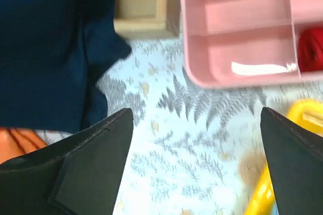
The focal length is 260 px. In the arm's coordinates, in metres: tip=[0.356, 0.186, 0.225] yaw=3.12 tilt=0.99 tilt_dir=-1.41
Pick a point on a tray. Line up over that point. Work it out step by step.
Tray: at (241, 48)
Spot straight below the gripper: (242, 109)
Error right in the image ≈ 0.002 m
Error up in the image ≈ 0.081 m
Image right, in the arm's axes = (cos(yaw), sin(yaw)) = (cos(3.12), sin(3.12)) = (-1.000, 0.022)
Image up, in the arm's axes = (-sin(yaw), cos(yaw)) = (-0.022, -1.000)
Move = error right · image right + error up · image up = 0.002 · (-1.000, 0.022) + 0.081 · (-0.022, -1.000) = (-0.004, -0.081) m
New position = tip + move = (0.356, 0.186) + (-0.004, -0.081) = (0.352, 0.105) m
Length of the move = √((-0.004)² + (-0.081)²) = 0.081 m
Lined up already (within 0.02 m)? 0.081 ≥ 0.02, so no
